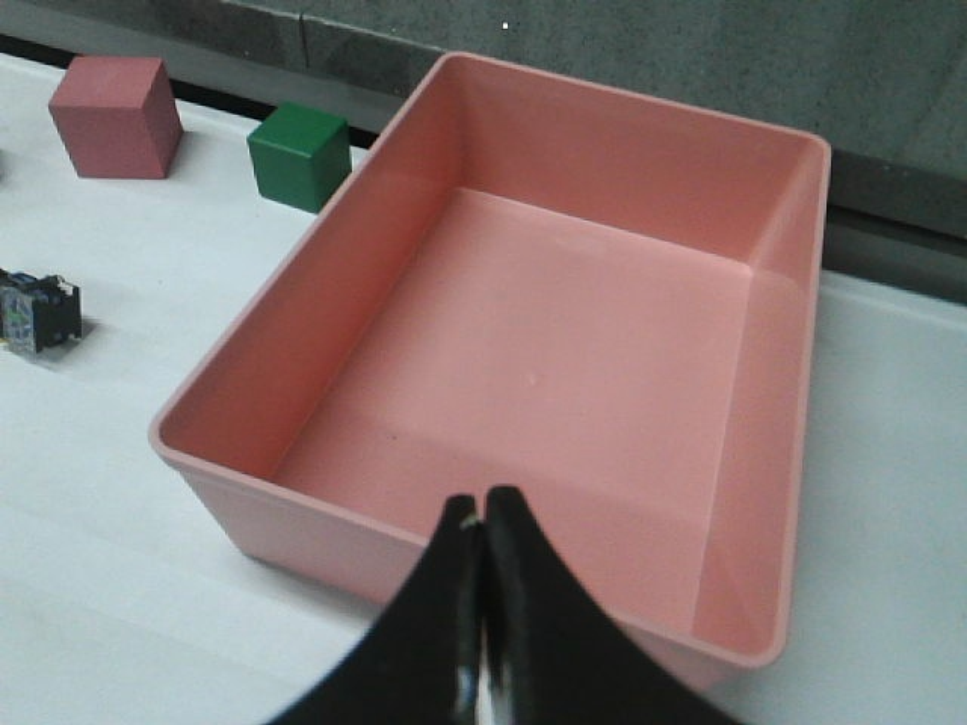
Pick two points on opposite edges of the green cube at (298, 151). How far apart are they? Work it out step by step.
Actual size ~ 6.7 cm
Edge pixels: (282, 202), (313, 109)
Apparent size = sqrt((313 - 282)**2 + (202 - 109)**2) = 98 px
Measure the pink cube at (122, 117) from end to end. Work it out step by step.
Actual size ~ 8.1 cm
Edge pixels: (53, 117), (177, 117)
Apparent size = 177 - 53 = 124 px
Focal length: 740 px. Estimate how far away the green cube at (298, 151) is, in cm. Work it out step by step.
Distance from the camera = focal length * actual size / apparent size = 740 * 6.7 / 98 = 50.6 cm
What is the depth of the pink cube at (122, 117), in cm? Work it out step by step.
Distance from the camera = focal length * actual size / apparent size = 740 * 8.1 / 124 = 48.3 cm
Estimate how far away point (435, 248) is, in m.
0.50
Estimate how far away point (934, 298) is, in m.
0.51
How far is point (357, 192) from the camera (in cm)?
39.2
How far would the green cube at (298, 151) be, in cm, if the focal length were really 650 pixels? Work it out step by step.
Distance from the camera = focal length * actual size / apparent size = 650 * 6.7 / 98 = 44.4 cm
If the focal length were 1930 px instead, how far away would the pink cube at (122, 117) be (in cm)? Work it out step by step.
Distance from the camera = focal length * actual size / apparent size = 1930 * 8.1 / 124 = 126.1 cm
